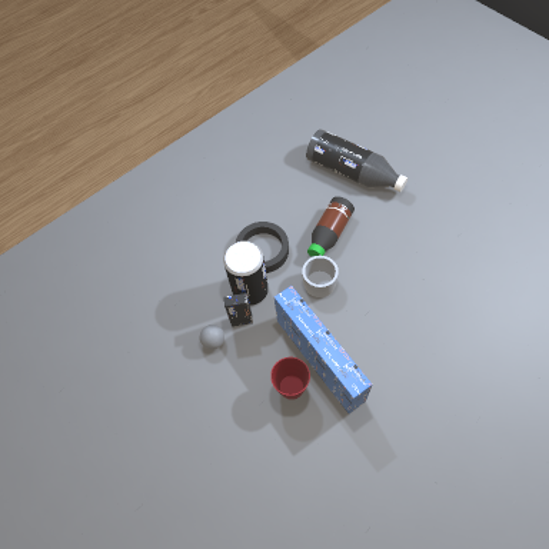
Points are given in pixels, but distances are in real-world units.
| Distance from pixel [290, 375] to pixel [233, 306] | 149 mm |
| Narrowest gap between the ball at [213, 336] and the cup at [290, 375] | 111 mm |
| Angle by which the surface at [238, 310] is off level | 89° |
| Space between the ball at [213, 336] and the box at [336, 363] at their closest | 95 mm |
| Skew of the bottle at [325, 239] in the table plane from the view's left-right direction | 62° |
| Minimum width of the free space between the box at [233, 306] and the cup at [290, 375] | 103 mm |
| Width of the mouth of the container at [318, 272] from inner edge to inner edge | 53 mm |
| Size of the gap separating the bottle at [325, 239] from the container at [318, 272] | 10 mm |
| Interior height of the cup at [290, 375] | 62 mm |
